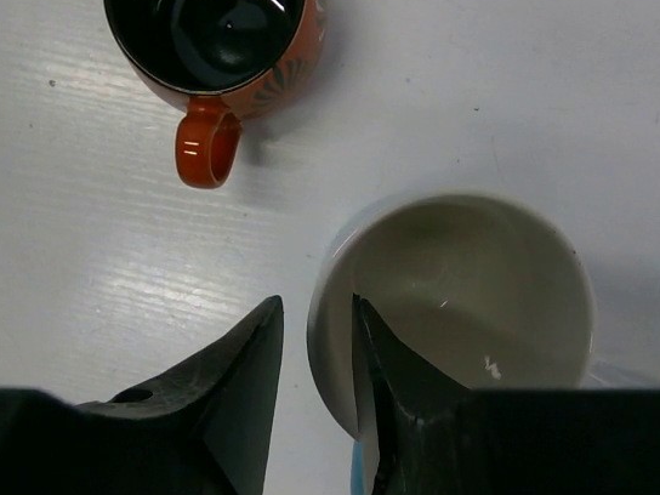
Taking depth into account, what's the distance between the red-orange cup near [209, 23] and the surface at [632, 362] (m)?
0.262 metres

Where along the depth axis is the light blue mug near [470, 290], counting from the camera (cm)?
19.4 centimetres

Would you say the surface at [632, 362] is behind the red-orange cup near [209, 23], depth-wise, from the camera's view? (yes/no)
yes

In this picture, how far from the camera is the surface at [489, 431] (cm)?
3.2 centimetres

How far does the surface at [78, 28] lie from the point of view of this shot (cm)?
22.3 centimetres

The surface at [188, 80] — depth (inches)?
7.5 inches

